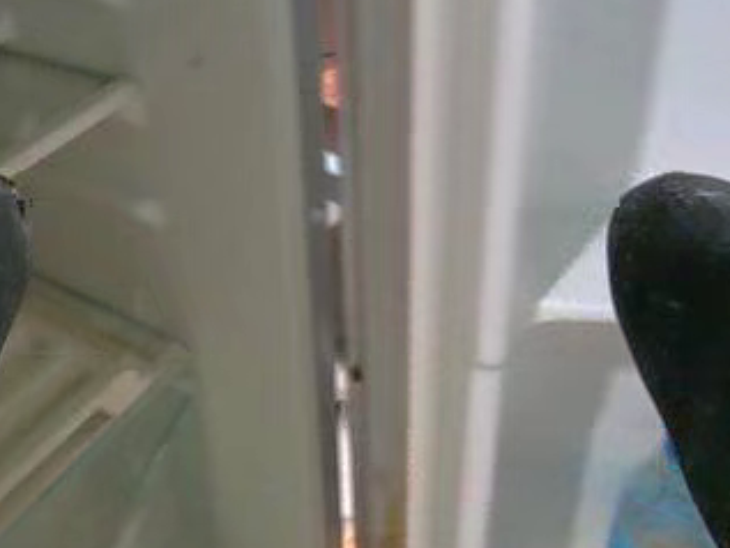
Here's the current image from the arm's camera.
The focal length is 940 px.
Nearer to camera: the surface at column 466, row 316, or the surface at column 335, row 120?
the surface at column 466, row 316

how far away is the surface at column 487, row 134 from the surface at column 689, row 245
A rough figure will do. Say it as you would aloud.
twenty-one centimetres

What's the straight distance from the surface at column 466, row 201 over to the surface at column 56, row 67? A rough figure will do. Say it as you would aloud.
twenty-five centimetres

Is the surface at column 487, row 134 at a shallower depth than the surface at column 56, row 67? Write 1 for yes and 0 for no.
1

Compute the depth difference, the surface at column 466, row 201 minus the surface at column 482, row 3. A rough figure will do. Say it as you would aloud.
five centimetres

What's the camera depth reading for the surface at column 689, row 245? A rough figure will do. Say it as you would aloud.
nine centimetres

